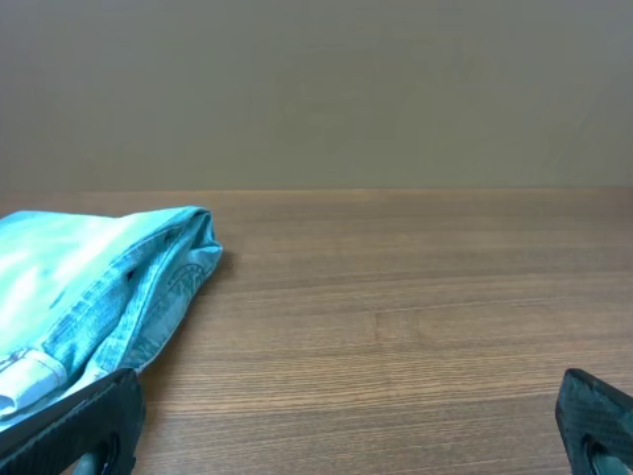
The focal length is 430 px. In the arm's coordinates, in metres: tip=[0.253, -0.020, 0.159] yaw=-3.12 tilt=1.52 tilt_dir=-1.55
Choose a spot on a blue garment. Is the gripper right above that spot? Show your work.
Blue garment: pixel (65, 289)
Spot straight below the gripper: below the picture
Gap right in the picture ≈ -0.214 m
Gap up in the picture ≈ 0.194 m
Picture right, in the arm's axes = (cos(yaw), sin(yaw)) = (cos(-3.12), sin(-3.12)) = (-1.000, -0.022)
Picture up, in the arm's axes = (-sin(yaw), cos(yaw)) = (0.022, -1.000)
Move = gap right × picture right + gap up × picture up = -0.214 × (-1.000, -0.022) + 0.194 × (0.022, -1.000) = (0.218, -0.189) m
Target = tip + move = (0.253, -0.020) + (0.218, -0.189) = (0.471, -0.209) m
Distance to move = √(0.218² + (-0.189)²) = 0.289 m
Lined up (within 0.02 m)? 0.289 ≥ 0.02, so no
